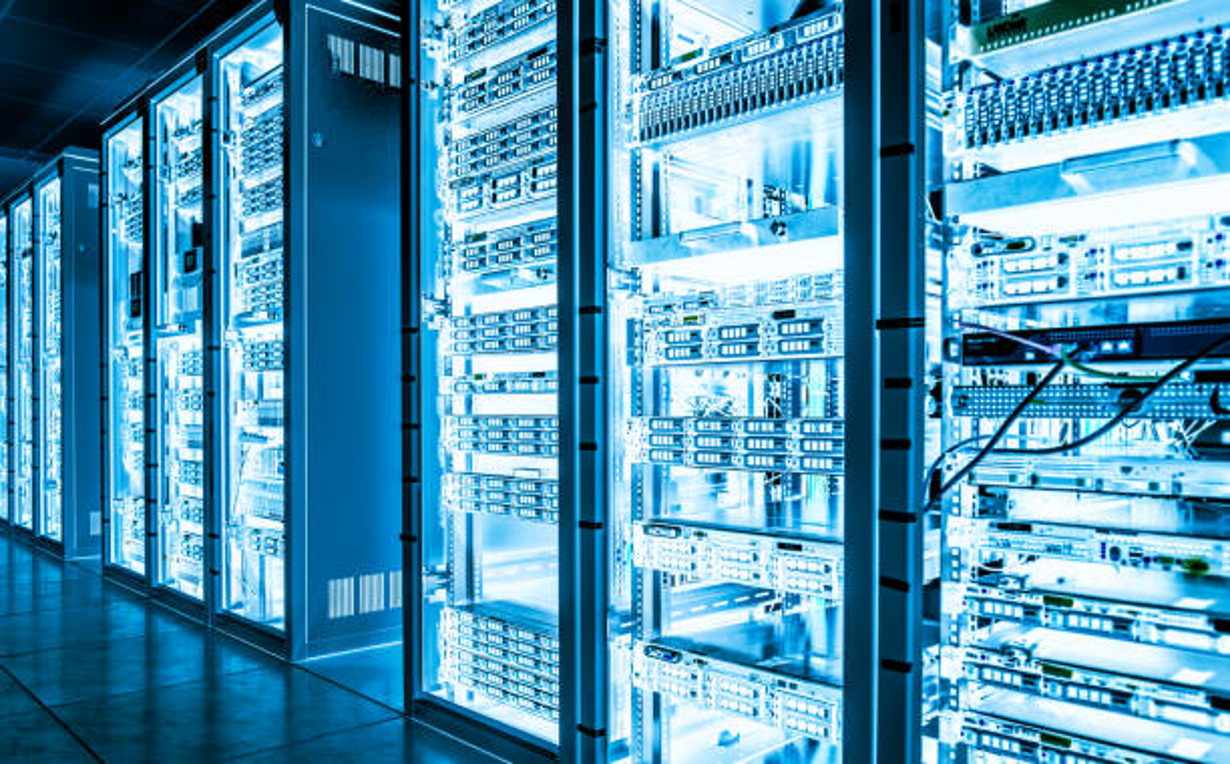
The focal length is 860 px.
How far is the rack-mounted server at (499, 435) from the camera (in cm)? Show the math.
Edges: (452, 434), (558, 437)
Physical size ≈ 34.6 cm
Apparent size = √((558 − 452)² + (437 − 434)²) = 106 px
Depth = focal length × physical size / apparent size = 860 × 34.6 / 106 = 280.7 cm
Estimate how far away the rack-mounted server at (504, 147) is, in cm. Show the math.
Edges: (452, 159), (556, 132)
Physical size ≈ 35.2 cm
Apparent size = √((556 − 452)² + (159 − 132)²) = 107 px
Depth = focal length × physical size / apparent size = 860 × 35.2 / 107 = 282.9 cm
